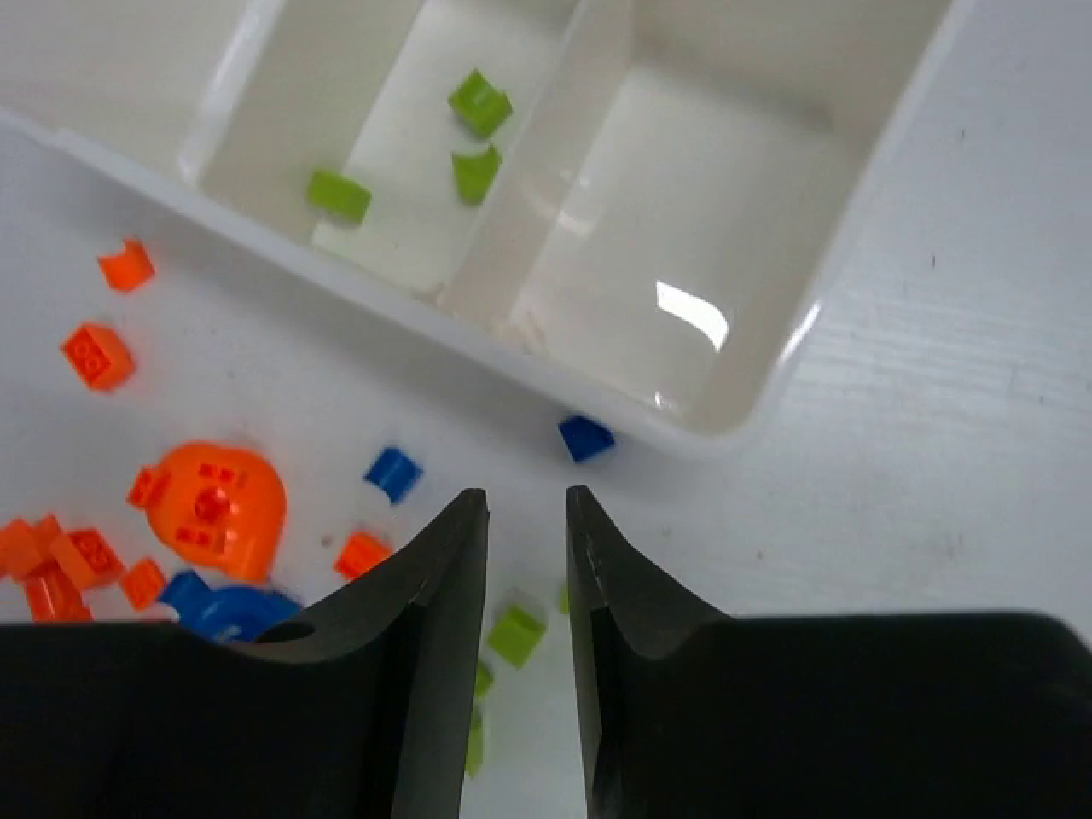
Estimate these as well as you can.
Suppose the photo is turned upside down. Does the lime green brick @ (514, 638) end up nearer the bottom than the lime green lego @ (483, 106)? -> no
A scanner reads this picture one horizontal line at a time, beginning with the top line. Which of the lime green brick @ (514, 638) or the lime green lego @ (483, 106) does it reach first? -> the lime green lego
